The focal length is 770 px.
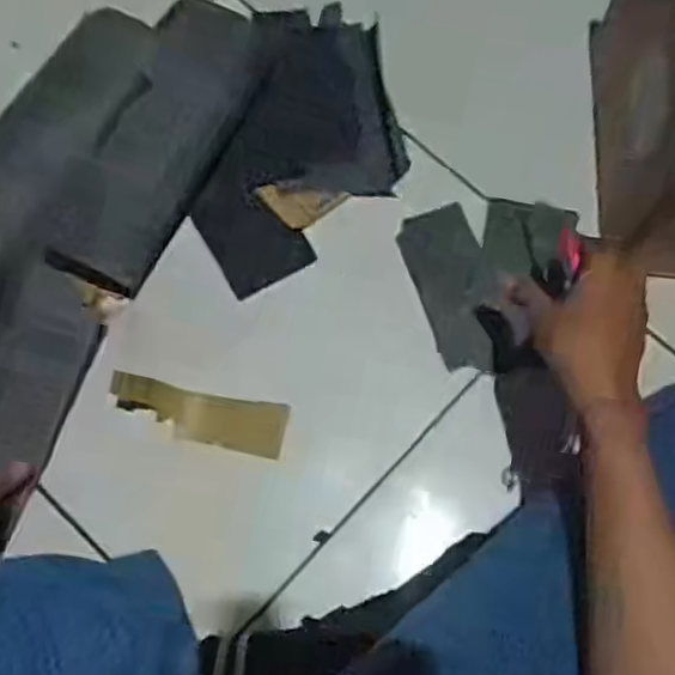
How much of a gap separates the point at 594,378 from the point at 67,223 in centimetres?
39.1

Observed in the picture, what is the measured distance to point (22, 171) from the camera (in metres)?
0.57

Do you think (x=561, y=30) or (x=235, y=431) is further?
(x=561, y=30)

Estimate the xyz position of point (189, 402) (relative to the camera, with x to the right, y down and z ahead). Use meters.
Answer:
(-0.108, 0.049, 0.569)

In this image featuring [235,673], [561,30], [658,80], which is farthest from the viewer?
[561,30]

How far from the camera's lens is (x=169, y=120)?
0.60 metres

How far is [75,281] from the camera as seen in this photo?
1.911ft

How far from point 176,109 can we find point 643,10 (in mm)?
352

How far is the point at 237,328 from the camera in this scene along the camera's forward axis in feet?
1.96

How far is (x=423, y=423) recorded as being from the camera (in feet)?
1.87

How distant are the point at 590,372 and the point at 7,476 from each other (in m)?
0.39

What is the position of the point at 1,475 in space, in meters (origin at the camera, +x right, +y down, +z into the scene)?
(-0.224, 0.093, 0.521)

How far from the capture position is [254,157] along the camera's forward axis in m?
0.62

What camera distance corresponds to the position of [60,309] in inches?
22.60

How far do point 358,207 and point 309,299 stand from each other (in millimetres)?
86

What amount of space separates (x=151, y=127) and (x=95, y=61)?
6.1 centimetres

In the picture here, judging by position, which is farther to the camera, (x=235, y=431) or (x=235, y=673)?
(x=235, y=431)

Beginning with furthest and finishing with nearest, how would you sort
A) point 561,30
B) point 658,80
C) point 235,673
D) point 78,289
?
1. point 561,30
2. point 78,289
3. point 658,80
4. point 235,673

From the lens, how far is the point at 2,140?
0.58m

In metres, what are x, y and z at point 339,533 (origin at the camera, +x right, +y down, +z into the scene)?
(0.002, 0.140, 0.543)

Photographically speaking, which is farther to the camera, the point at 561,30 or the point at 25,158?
the point at 561,30

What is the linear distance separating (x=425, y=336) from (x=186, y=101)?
25.8 cm

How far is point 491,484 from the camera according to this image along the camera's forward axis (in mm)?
550
